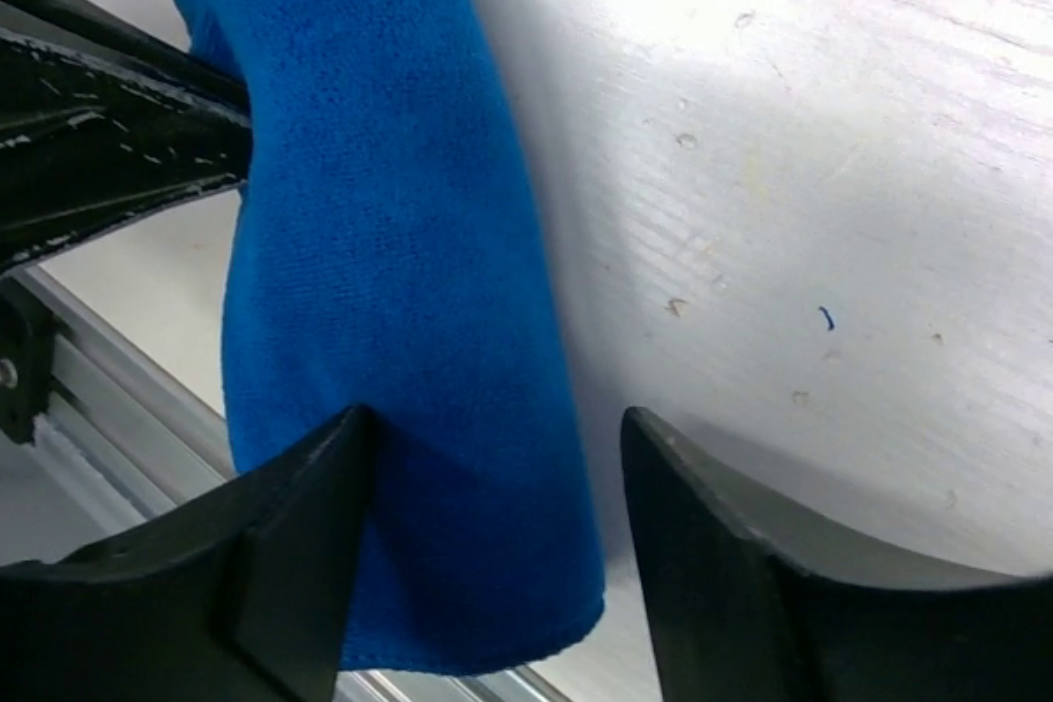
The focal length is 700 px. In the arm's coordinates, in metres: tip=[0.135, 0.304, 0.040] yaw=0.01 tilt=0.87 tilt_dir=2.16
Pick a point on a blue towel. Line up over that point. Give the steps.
Blue towel: at (391, 289)
Where the gripper would land: (495, 423)
Gap right in the image ≈ -0.010 m
Gap up in the image ≈ 0.030 m
Image right, in the arm's axes = (cos(yaw), sin(yaw)) = (cos(0.01), sin(0.01)) = (1.000, 0.010)
Image up, in the arm's axes = (-sin(yaw), cos(yaw)) = (-0.010, 1.000)
Move = gap right · image right + gap up · image up = -0.010 · (1.000, 0.010) + 0.030 · (-0.010, 1.000) = (-0.010, 0.030) m
New position = tip + move = (0.135, 0.304) + (-0.010, 0.030) = (0.125, 0.334) m
Distance to move = √((-0.010)² + 0.030²) = 0.032 m
Lined up before moving (within 0.02 m)? 0.032 ≥ 0.02, so no
